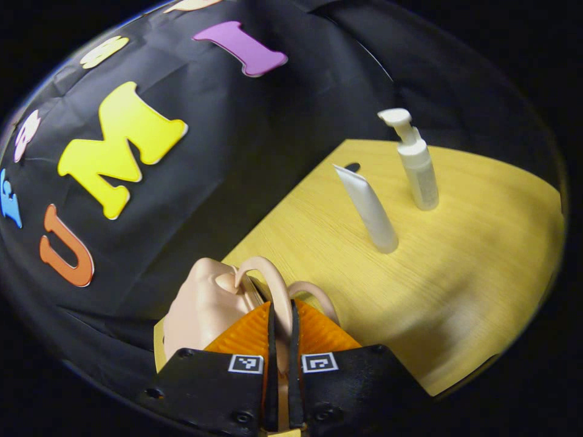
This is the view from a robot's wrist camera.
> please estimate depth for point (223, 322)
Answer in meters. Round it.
about 0.12 meters
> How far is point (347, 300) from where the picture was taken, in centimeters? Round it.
about 24 centimeters
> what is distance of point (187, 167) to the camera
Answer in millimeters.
about 350 millimeters
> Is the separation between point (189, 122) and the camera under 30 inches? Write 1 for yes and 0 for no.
1
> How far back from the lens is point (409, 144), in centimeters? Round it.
about 19 centimeters
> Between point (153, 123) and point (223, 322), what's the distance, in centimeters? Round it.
about 42 centimeters
